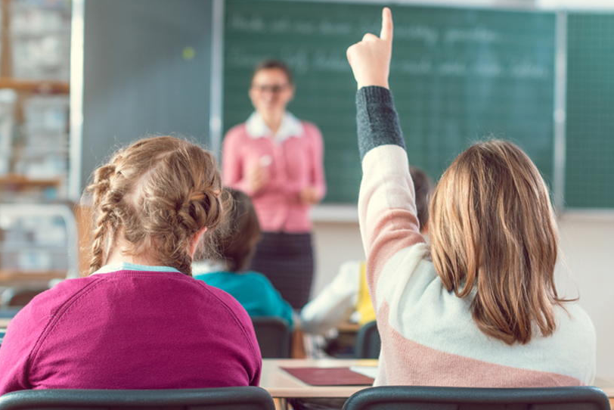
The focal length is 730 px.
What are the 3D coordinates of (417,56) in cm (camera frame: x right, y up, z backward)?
(66, 88, -438)

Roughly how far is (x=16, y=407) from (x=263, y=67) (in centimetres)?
276

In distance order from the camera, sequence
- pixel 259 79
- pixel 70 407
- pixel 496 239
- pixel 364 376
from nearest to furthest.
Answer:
pixel 70 407, pixel 496 239, pixel 364 376, pixel 259 79

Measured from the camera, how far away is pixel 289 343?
1996 mm

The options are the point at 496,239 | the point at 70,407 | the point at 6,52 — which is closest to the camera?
the point at 70,407

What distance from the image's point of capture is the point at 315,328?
2.34m

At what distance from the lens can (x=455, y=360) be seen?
1.09 metres

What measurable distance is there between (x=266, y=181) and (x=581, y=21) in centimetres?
228

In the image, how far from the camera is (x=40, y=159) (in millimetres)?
4138

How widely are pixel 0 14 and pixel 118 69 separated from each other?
2.99ft

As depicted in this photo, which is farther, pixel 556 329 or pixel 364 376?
pixel 364 376

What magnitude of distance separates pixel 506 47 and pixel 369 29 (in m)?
0.83

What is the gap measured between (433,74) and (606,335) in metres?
1.99

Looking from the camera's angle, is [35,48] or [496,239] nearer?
[496,239]

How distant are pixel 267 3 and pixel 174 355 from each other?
3.54 m

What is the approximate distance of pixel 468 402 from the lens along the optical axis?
956 millimetres

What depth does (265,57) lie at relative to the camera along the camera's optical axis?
4.27 metres

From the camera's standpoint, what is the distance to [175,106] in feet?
13.1

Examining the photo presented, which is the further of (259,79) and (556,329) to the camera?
(259,79)

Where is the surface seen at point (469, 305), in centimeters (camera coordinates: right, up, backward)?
(24, -15, -109)

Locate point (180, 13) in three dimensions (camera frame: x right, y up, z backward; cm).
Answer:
(-69, 105, -402)

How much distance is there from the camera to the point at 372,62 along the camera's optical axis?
4.37 feet

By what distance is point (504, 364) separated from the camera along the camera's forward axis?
1087 mm
